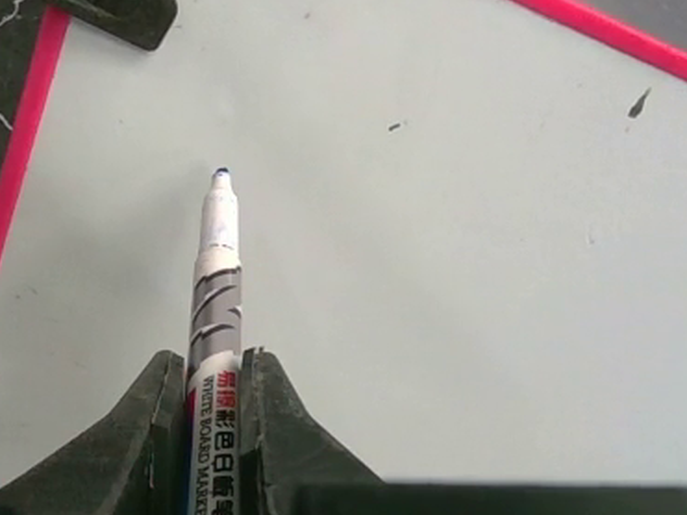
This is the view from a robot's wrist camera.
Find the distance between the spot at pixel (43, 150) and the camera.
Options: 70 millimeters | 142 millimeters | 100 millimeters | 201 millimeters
201 millimeters
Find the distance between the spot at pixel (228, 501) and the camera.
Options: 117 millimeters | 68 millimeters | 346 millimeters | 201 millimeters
117 millimeters
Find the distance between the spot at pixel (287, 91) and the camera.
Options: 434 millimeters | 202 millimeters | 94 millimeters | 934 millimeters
202 millimeters
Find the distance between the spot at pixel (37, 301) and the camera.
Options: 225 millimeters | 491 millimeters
225 millimeters
